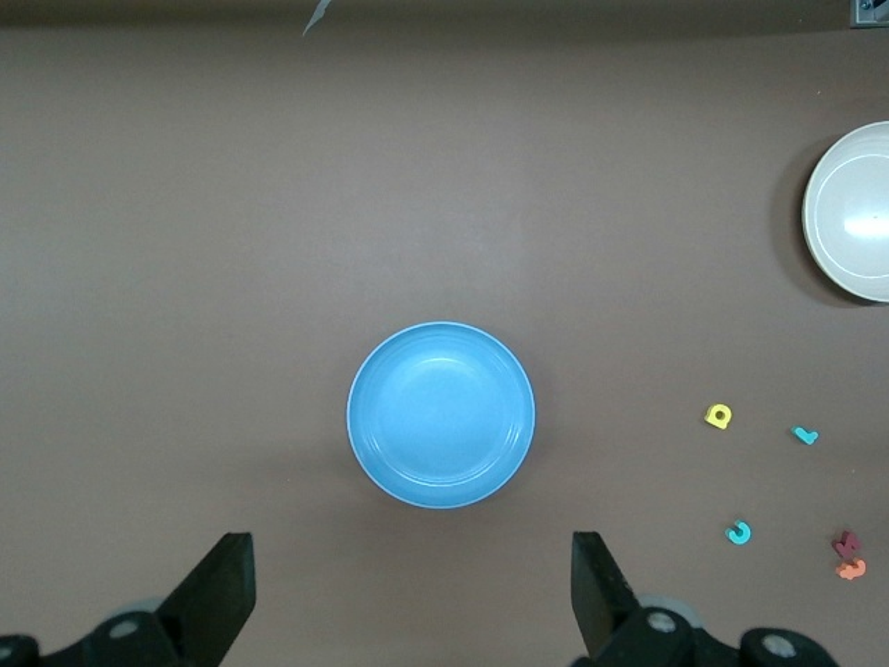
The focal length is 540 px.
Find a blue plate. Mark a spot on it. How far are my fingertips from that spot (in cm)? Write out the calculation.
Where the fingertips would meet: at (415, 543), depth ~ 16.4 cm
Blue plate: at (439, 413), depth ~ 58.3 cm
Forward = object depth - fingertip depth = 58.3 - 16.4 = 41.9 cm
Right of the fingertips ~ 0.0 cm
Down from the fingertips ~ 1.7 cm
Straight-line distance = sqrt(forward**2 + right**2 + down**2) = sqrt(41.9**2 + 0.0**2 + 1.7**2) = 41.9 cm
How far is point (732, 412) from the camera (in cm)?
60.3
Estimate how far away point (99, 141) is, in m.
0.56
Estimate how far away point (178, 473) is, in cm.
57.7
